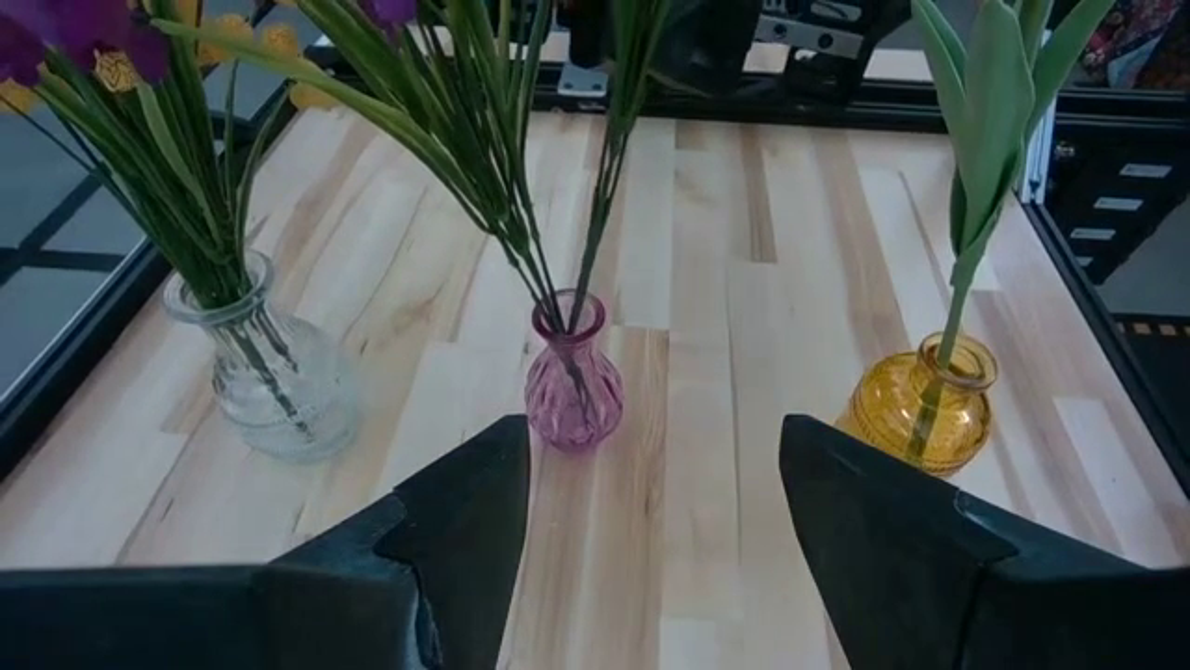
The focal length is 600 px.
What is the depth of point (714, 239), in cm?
51.9
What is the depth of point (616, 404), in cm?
37.0
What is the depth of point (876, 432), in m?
0.310
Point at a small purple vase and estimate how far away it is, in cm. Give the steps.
Location: (577, 384)
Edge pixels: (526, 386), (613, 366)
Span in pixels = √((613 - 526)² + (386 - 366)²) = 89 px
Actual span ≈ 5.3 cm
Distance from the camera = focal length × actual span / span in pixels = 600 × 5.3 / 89 = 35.7 cm
